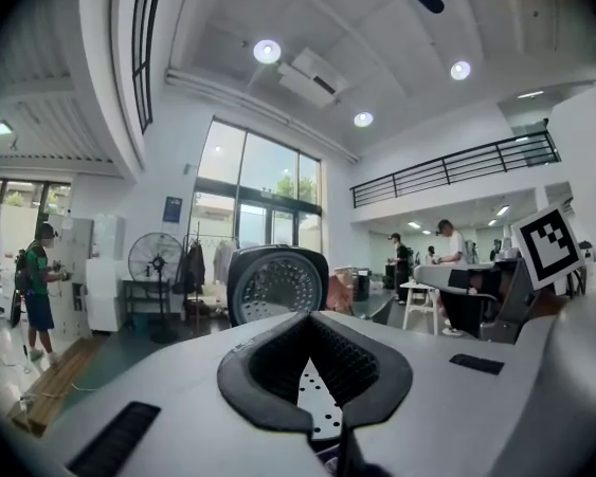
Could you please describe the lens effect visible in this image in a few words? Wide-angle fisheye distortion with dark corners
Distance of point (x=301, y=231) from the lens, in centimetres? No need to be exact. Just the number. 444
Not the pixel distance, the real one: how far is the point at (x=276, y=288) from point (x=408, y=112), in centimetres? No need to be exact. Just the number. 596
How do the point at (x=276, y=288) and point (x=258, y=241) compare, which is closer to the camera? point at (x=276, y=288)
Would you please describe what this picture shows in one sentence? A wide-angle view from a gripper-mounted camera shows a high-ceilinged indoor workspace with several people, tall windows, a standing fan and a black-and-white square marker on the right.
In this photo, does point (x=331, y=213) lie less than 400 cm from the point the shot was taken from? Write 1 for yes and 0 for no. 0
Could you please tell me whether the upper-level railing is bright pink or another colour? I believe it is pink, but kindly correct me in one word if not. Black
